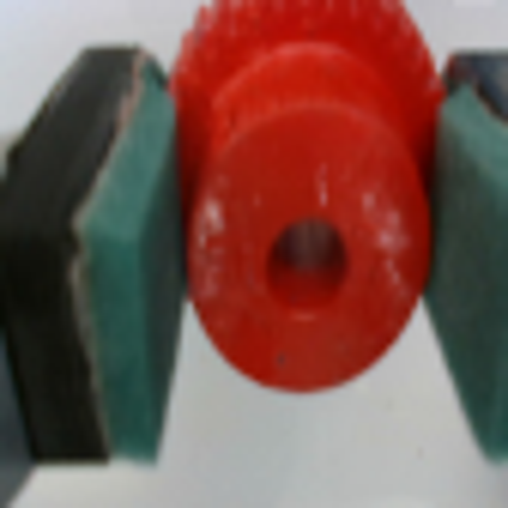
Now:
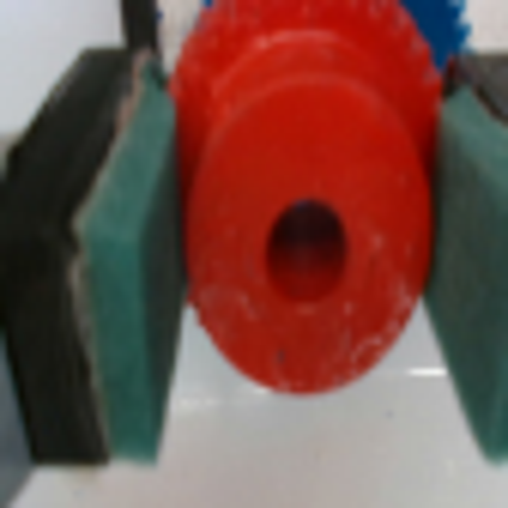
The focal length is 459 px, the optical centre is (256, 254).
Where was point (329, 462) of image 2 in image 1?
[373, 487]
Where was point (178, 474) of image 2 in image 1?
out of view
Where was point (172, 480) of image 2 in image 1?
out of view
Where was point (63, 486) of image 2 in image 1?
out of view
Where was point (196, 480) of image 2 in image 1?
out of view
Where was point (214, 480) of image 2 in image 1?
out of view
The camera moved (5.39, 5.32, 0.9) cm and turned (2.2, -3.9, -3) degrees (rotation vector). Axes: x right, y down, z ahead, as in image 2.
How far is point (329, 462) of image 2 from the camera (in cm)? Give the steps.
Same point in image 1: (373, 487)
Lens distortion: too large to triangulate
Depth ≈ 31.8 cm
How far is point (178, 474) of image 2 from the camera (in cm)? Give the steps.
Same point in image 1: out of view, so can't triangulate
Depth ≈ 32.0 cm
